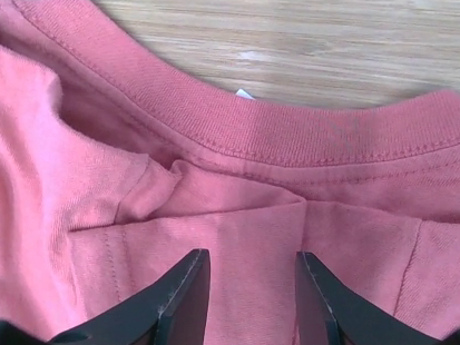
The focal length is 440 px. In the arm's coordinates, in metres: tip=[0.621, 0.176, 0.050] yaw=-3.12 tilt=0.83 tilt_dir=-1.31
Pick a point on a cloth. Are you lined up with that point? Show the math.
Cloth: at (111, 164)
Spot straight below the gripper: (259, 250)
Error right in the picture: about -0.048 m
Error up in the picture: about 0.031 m
Picture right, in the arm's axes = (cos(yaw), sin(yaw)) = (cos(-3.12), sin(-3.12)) = (-1.000, -0.022)
Picture up, in the arm's axes = (-sin(yaw), cos(yaw)) = (0.022, -1.000)
Move = error right * picture right + error up * picture up = -0.048 * (-1.000, -0.022) + 0.031 * (0.022, -1.000) = (0.049, -0.030) m
New position = tip + move = (0.621, 0.176) + (0.049, -0.030) = (0.670, 0.146) m
Length of the move = sqrt(0.049^2 + (-0.030)^2) = 0.057 m
Lined up (within 0.02 m)? 0.057 >= 0.02, so no
